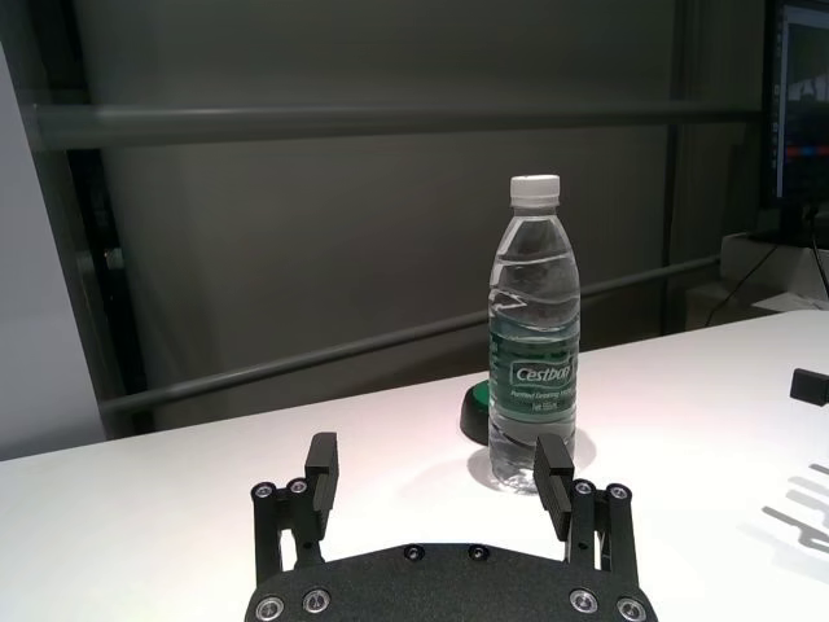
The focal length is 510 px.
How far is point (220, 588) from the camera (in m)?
0.302
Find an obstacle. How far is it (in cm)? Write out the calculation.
Pixel: (533, 357)
Opposite edges: (530, 494), (537, 175)
Size in the image = sqrt((537 - 530)**2 + (494 - 175)**2) = 319 px
Physical size ~ 22.7 cm
Distance = focal length * physical size / size in the image = 510 * 22.7 / 319 = 36.3 cm
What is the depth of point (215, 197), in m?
0.829
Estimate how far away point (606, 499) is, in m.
0.141
